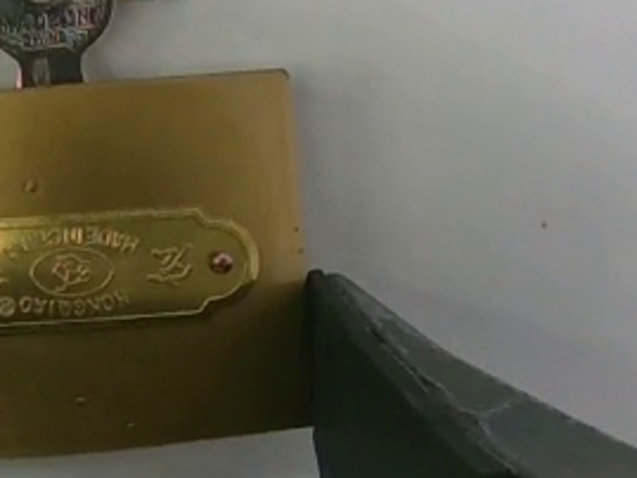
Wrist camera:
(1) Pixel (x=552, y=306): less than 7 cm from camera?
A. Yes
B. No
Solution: B.
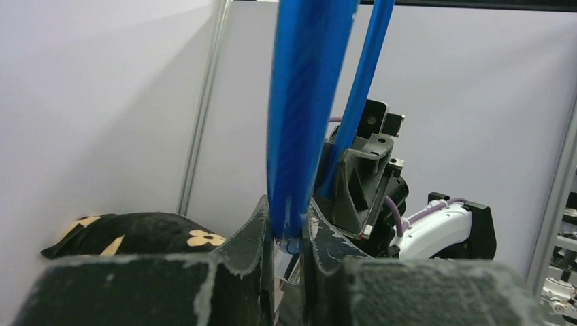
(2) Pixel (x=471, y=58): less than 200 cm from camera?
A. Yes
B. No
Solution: A.
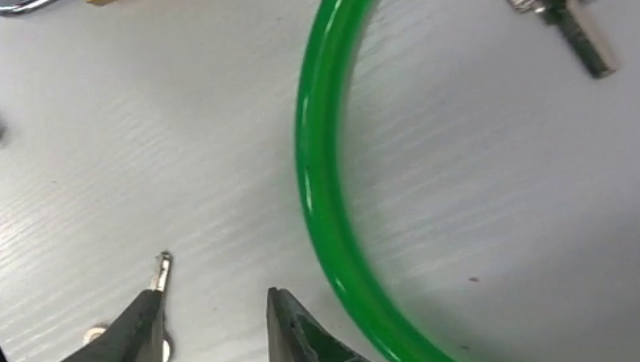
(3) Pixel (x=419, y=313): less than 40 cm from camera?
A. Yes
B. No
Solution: A.
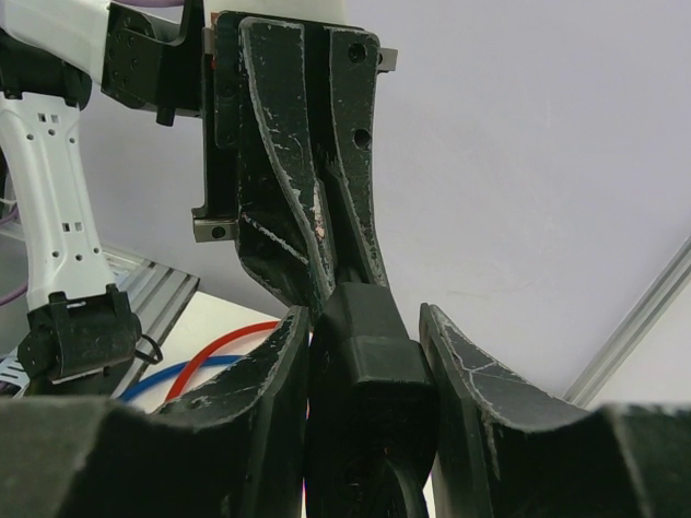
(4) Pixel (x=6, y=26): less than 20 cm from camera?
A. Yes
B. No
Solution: B.
